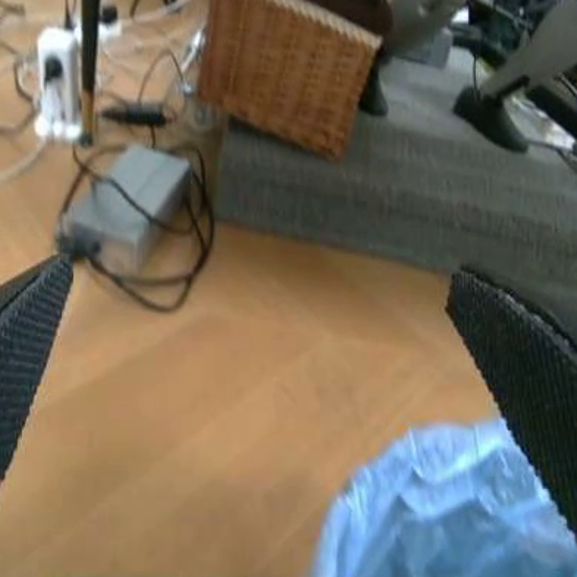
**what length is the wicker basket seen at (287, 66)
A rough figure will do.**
Roughly 0.28 m at its longest.

